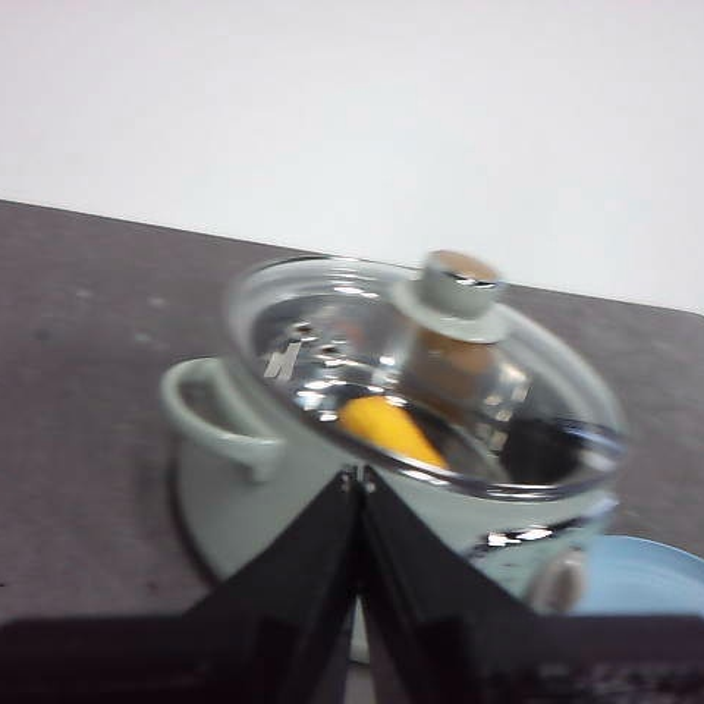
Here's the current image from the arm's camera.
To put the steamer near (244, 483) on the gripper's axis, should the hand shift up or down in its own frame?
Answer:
down
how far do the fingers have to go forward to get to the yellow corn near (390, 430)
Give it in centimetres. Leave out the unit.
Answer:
24.3
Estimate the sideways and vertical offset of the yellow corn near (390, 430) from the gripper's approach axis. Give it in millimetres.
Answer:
right by 20, then down by 112
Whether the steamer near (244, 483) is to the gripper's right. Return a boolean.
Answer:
False
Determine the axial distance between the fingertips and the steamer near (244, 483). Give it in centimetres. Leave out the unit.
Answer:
15.8
